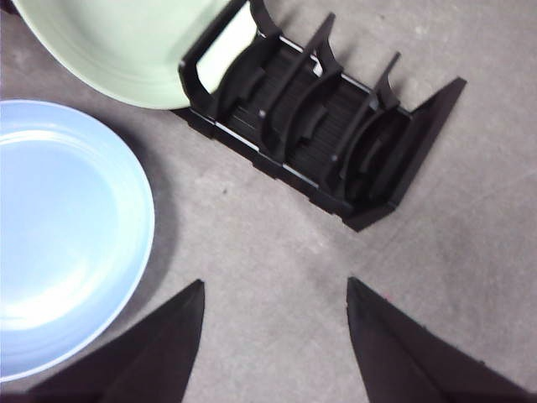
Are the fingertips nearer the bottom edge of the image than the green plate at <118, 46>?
yes

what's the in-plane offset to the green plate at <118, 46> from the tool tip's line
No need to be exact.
12 cm left; 8 cm up

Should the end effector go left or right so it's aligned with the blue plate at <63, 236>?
left

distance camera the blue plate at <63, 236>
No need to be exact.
29 cm

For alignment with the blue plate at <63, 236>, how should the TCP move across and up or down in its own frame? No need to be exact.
16 cm left; 6 cm down

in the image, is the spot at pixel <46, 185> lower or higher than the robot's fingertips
higher

